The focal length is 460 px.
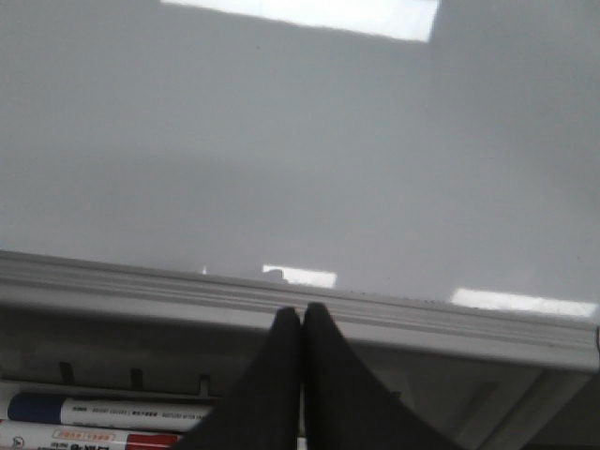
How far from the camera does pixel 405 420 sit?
2.66 inches

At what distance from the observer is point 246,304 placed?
16.6 cm

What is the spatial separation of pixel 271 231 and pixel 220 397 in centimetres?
16.2

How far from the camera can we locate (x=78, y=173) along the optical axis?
176 mm

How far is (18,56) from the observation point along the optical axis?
0.175 meters

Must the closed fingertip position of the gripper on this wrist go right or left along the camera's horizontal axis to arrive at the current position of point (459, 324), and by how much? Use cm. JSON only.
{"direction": "right", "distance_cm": 5.9}

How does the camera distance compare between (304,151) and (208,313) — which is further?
(304,151)

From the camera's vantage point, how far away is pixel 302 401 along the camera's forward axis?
0.310 feet

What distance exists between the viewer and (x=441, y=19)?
199 millimetres

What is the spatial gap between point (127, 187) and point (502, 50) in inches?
6.56

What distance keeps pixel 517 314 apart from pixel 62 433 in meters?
0.252

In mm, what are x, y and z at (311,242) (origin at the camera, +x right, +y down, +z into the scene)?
(3, 11, 183)

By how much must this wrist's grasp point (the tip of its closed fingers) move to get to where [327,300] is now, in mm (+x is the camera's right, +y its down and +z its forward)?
(8, 0, 56)

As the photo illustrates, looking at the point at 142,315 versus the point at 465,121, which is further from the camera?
the point at 465,121

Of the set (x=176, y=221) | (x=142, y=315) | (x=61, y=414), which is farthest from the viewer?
(x=61, y=414)

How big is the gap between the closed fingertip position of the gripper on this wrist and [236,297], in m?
0.056

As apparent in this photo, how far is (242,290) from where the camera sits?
0.169 metres

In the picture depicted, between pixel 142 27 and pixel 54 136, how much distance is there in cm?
5.4

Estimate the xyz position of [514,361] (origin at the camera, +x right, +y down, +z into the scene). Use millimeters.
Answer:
(80, 56, 176)

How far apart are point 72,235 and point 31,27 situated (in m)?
0.081

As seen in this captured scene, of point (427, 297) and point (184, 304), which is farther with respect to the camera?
point (427, 297)

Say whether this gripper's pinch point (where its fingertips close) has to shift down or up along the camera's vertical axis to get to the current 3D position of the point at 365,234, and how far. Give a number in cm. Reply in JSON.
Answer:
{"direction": "up", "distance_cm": 2.4}

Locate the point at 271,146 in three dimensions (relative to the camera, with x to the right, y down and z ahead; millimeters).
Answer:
(-13, -28, 185)

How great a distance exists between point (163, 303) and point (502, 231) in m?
0.138

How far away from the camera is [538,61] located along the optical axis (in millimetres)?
200

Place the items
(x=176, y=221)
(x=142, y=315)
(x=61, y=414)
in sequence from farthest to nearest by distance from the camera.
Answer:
(x=61, y=414) → (x=176, y=221) → (x=142, y=315)

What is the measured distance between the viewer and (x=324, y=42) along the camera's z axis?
0.626ft
